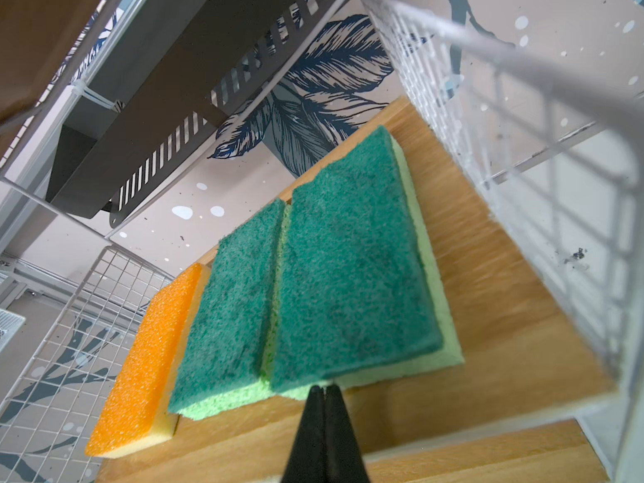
Find the distance between point (283, 142) and the camera. I need it in meters.
=> 0.420 m or so.
For this image, determine the depth of point (385, 118). I need it in meters.
=> The depth is 0.197 m.
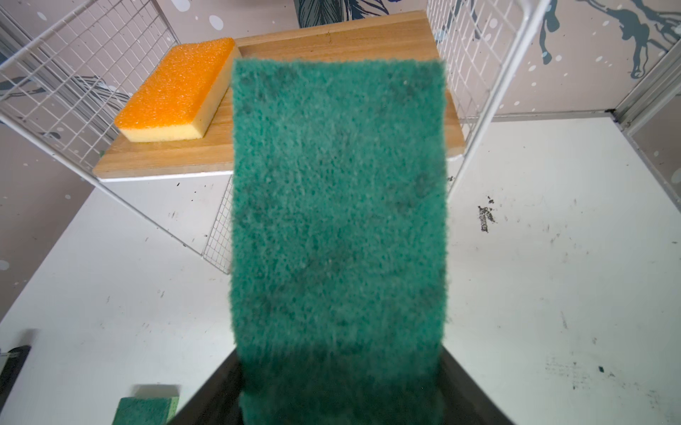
Find the distance between point (596, 232) and the camera. I need it in meters.
=> 0.369 m or so.
For this image, determine the depth of point (415, 72). I need it in meters.
=> The depth is 0.066 m.
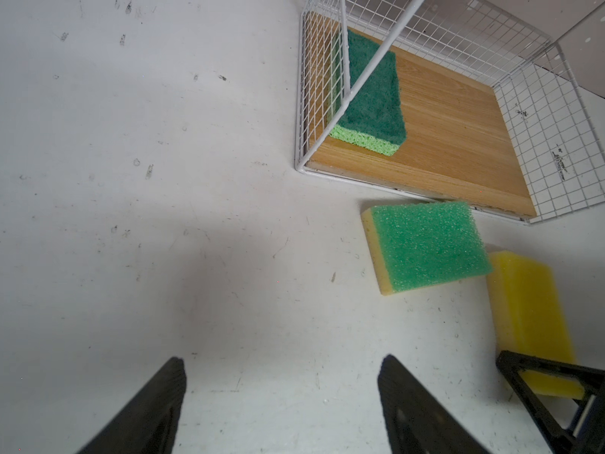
Find the distance between point (547, 347) and the camera. I need it in meters.
=> 0.248 m or so.
For this image, determine the depth of point (341, 232). I need it in meters.
=> The depth is 0.227 m.
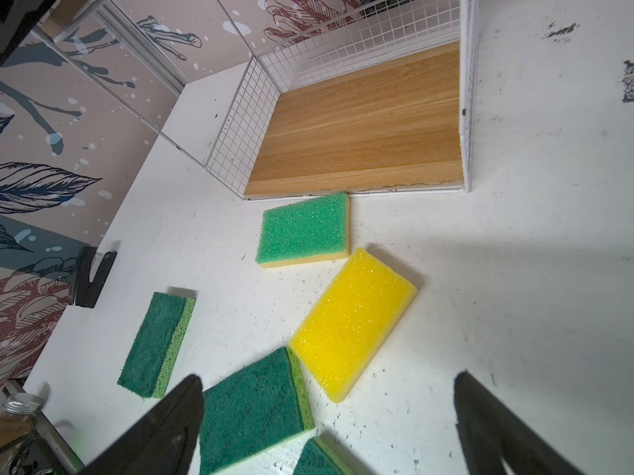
Find the distance between point (334, 211) and the camera. I need it in meters.
=> 0.299 m or so.
For this image, determine the depth of point (498, 450). I need it in meters.
=> The depth is 0.069 m.
